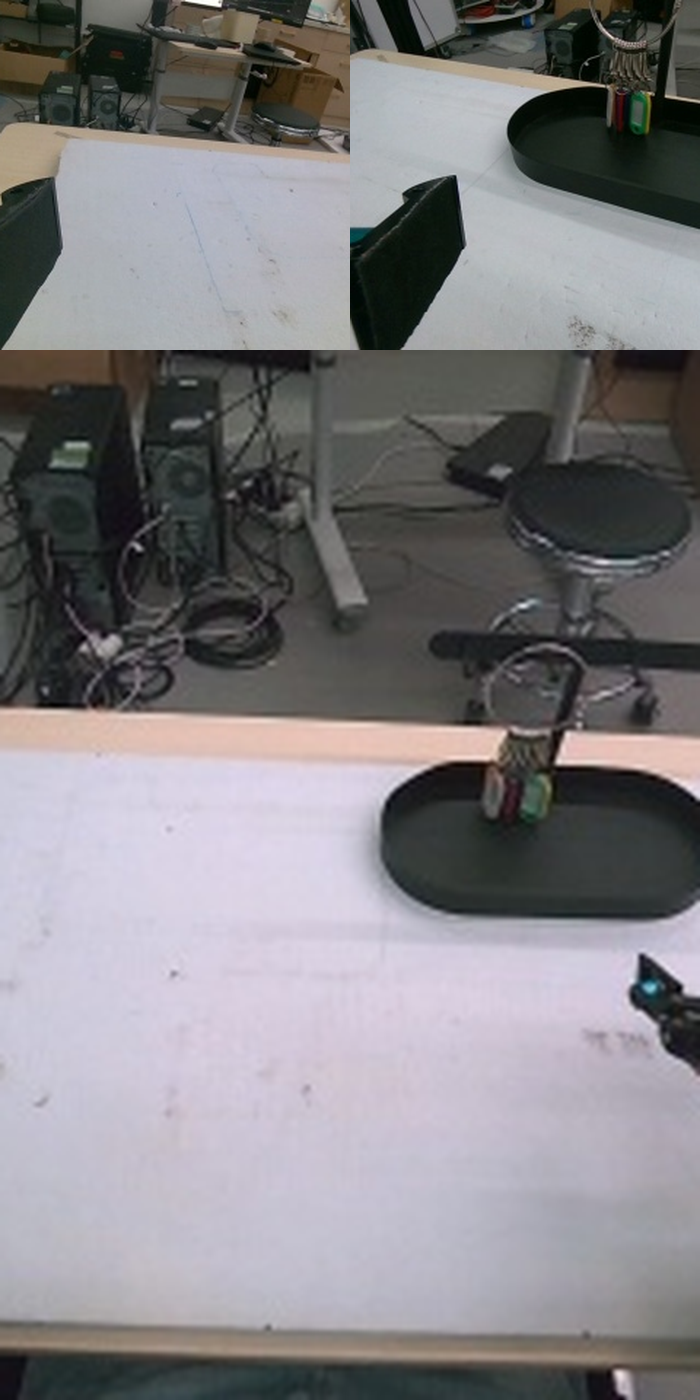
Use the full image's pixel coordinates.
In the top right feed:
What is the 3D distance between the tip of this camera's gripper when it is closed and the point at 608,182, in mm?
167

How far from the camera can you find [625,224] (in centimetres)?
26.6

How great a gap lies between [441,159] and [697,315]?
0.984 feet

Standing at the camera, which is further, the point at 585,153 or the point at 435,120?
the point at 435,120

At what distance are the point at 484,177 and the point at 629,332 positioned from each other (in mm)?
207

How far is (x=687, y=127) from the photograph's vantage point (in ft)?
1.140

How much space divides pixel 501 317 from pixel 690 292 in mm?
135

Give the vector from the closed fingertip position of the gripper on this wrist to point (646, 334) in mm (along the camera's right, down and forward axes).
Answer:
(51, 98, 86)

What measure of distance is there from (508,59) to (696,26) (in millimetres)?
1296

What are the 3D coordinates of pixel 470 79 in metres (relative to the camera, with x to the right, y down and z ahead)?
(-0.086, -0.156, 0.537)

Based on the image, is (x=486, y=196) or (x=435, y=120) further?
(x=435, y=120)

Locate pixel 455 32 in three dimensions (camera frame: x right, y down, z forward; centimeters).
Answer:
(-57.0, -120.2, 279.9)

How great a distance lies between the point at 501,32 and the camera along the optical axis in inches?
110.94

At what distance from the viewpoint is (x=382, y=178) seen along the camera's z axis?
0.371 metres

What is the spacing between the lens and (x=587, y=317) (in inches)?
8.39

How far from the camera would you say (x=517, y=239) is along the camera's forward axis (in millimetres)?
275

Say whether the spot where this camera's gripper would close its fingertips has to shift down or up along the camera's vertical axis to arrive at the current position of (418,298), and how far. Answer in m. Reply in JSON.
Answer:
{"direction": "down", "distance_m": 0.021}

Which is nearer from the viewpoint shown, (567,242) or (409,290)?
(409,290)

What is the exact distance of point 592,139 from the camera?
14.24 inches

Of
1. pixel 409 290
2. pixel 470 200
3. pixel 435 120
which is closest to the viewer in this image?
pixel 409 290

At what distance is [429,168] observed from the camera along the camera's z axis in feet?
1.217

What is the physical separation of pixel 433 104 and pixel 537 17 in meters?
2.881

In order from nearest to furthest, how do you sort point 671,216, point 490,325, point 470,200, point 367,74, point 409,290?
point 409,290, point 490,325, point 671,216, point 470,200, point 367,74

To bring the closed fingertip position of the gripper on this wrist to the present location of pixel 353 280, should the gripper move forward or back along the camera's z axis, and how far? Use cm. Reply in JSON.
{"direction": "back", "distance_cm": 5.0}

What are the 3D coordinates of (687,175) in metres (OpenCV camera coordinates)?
(0.160, 0.001, 0.291)

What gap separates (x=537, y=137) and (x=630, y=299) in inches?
8.72

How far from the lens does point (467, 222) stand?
11.81 inches
